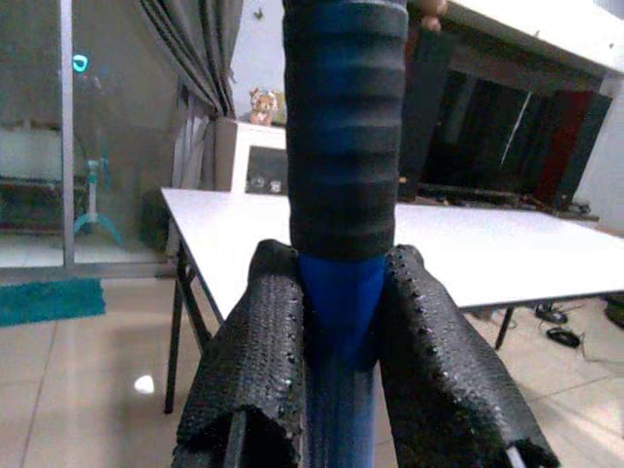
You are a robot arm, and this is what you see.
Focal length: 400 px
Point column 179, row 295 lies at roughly 1019 millimeters from the camera.
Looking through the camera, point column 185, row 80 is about 1539 millimeters away.
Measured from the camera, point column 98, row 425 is 1037 millimeters away.
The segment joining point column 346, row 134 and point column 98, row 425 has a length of 1249 millimeters.
